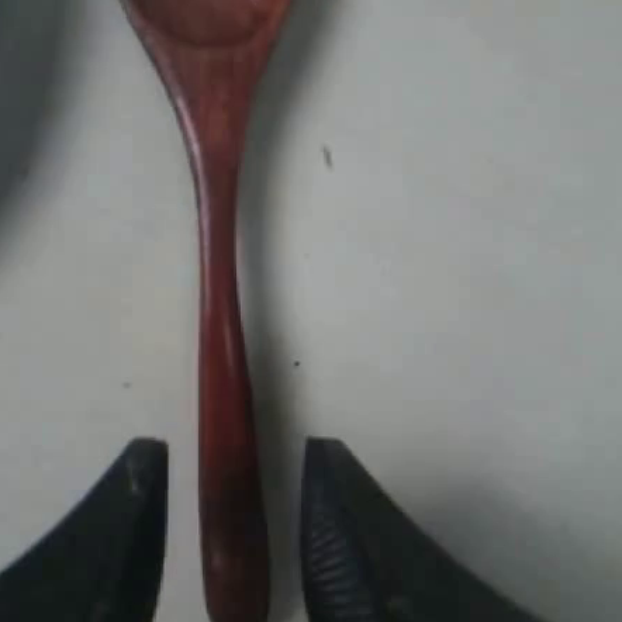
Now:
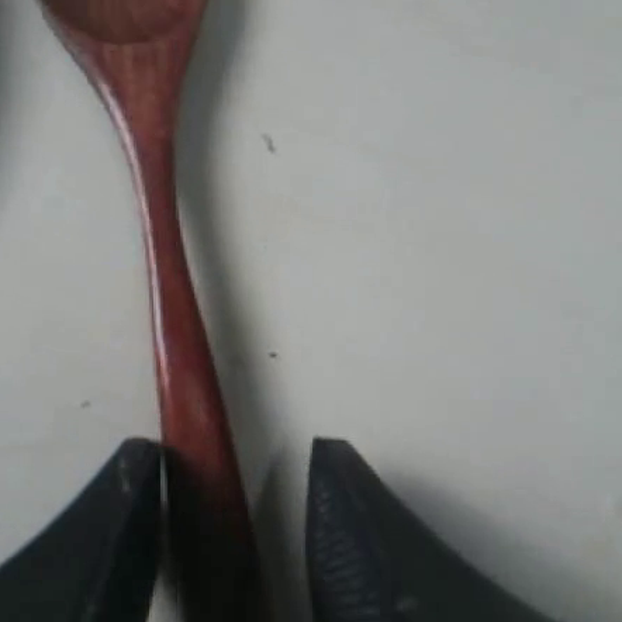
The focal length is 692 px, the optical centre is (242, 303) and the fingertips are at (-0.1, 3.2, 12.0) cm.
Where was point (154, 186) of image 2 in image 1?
[216, 204]
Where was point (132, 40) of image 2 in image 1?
[210, 43]
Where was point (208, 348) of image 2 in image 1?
[246, 360]
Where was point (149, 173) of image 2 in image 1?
[213, 191]
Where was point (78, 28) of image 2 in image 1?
[157, 22]
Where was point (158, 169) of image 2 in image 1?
[221, 189]
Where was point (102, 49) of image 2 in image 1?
[179, 50]
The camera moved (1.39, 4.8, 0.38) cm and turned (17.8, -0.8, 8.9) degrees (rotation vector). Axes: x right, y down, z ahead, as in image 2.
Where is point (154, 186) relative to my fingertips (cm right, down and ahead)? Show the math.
Same point in image 1: (216, 204)
Lens distortion: small
Corrected for the turn = (216, 204) rotated by (-17.8, 0.8, -8.9) degrees = (227, 424)
Disparity in y = 424 - 186 = 238 px
Pixels from centre = 424 - 303 = 121 px
Depth = (focal length · move down - pixels from centre · move ahead) / disparity = (692 · 4.8 - 121 · 0.38) / 238 = (3321.6 - 45.98) / 238 = 3275.62 / 238 = 13.8 cm
Right of the camera = (x - centre x) · depth / focal length = (154 - 242) · 13.8 / 692 = -1.8 cm
Down from the camera = (y - centre y) · depth / focal length = (186 - 303) · 13.8 / 692 = -2.3 cm
Offset = (right, down, depth) - fingertips = (-1.8, -2.3, 13.8) - (-0.1, 3.2, 12.0) = (-1.7, -5.5, 1.8) cm
If I closed now, would that point be between the fingertips? no
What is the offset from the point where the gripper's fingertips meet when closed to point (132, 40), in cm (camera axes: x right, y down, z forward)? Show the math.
Same point in image 1: (210, 43)
Lens distortion: small
Corrected for the turn = (210, 43) rotated by (-17.8, 0.8, -8.9) degrees = (200, 275)
Disparity in y = 275 - 40 = 235 px
Pixels from centre = 275 - 303 = -28 px
Depth = (focal length · move down - pixels from centre · move ahead) / disparity = (692 · 4.8 - (-28) · 0.38) / 235 = (3321.6 - (-10.64)) / 235 = 3332.24 / 235 = 14.2 cm
Right of the camera = (x - centre x) · depth / focal length = (132 - 242) · 14.2 / 692 = -2.3 cm
Down from the camera = (y - centre y) · depth / focal length = (40 - 303) · 14.2 / 692 = -5.4 cm
Offset = (right, down, depth) - fingertips = (-2.3, -5.4, 14.2) - (-0.1, 3.2, 12.0) = (-2.2, -8.6, 2.2) cm
If I closed now, would that point be between the fingertips? no
